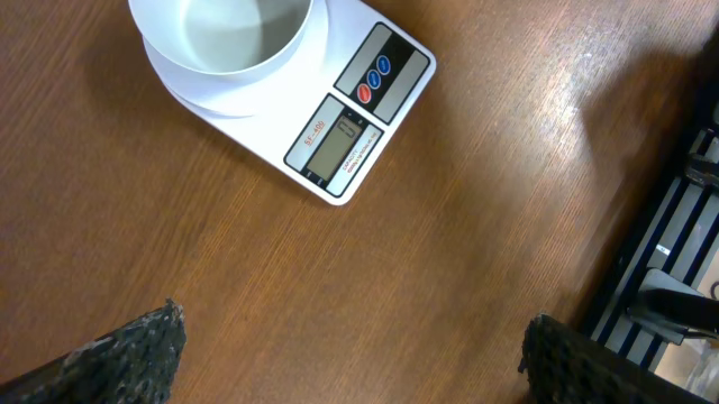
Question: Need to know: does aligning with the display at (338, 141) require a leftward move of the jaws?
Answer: Yep.

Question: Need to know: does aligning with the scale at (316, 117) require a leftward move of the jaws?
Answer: Yep.

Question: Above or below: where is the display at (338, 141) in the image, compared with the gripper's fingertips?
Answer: Above.

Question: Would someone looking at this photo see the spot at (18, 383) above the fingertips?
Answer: Nope.

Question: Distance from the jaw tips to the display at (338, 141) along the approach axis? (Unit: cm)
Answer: Approx. 21.8 cm.

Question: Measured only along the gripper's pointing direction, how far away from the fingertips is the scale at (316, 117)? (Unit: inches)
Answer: Approx. 8.8 in.

